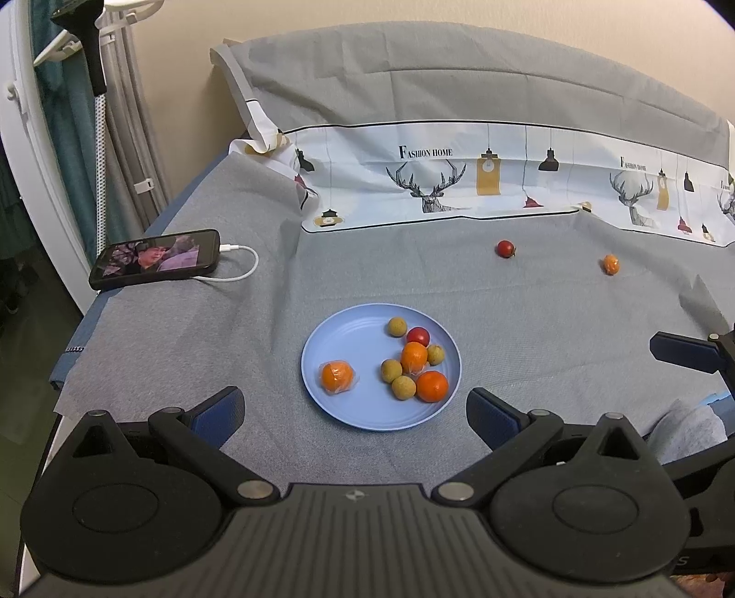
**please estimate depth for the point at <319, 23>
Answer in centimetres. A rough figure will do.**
Roughly 64 centimetres

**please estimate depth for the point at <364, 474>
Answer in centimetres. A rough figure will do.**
Roughly 33 centimetres

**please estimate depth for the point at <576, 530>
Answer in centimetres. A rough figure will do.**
Roughly 4 centimetres

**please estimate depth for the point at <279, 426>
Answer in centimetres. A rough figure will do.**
Roughly 33 centimetres

